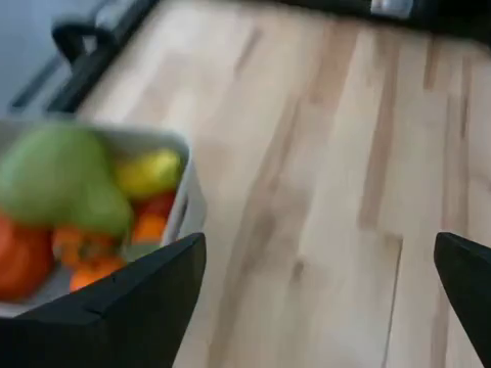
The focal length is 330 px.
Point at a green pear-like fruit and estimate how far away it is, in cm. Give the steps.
Position in the image: (52, 188)
Edge pixels: (57, 224), (70, 124)
Size in the image = √((70 - 57)² + (224 - 124)²) = 101 px
Actual size ≈ 7.1 cm
Distance from the camera = focal length · actual size / size in the image = 330 · 7.1 / 101 = 23.2 cm
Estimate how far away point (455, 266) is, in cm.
9.5
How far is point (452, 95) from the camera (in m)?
0.373
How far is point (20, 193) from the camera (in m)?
0.213
